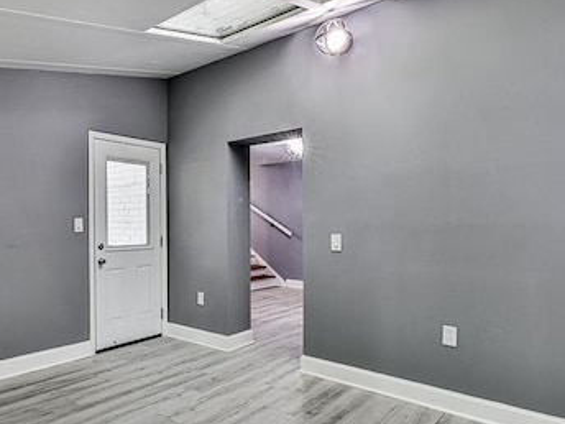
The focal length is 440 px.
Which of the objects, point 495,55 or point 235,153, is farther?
point 235,153

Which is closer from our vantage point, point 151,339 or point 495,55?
point 495,55

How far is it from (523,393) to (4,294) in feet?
12.2

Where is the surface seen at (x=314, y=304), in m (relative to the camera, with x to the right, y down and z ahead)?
(0.23, 0.76, 3.64)

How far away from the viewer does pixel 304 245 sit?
3717 mm

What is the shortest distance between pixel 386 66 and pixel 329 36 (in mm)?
502

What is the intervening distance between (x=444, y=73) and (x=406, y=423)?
2.26 metres

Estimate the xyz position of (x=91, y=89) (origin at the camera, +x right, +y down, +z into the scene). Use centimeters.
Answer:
(-181, -115, 392)

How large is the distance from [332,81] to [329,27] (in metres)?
0.39

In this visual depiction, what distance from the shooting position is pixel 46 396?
2893mm

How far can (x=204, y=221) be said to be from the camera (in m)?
4.36

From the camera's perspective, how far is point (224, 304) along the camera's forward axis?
4185 millimetres

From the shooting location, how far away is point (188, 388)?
10.4 feet

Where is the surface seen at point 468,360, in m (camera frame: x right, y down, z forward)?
(1.15, 0.95, 3.00)

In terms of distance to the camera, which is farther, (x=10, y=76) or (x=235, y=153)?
(x=235, y=153)

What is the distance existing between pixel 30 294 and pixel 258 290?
482 cm

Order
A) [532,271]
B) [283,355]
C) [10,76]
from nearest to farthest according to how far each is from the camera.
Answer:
[532,271]
[10,76]
[283,355]

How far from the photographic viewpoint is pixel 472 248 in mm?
3018

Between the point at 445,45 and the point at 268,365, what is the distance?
9.08 feet

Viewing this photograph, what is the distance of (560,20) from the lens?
2.78m

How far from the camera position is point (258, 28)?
11.7ft

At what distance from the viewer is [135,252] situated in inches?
170

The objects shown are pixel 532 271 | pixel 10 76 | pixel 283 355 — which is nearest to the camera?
pixel 532 271
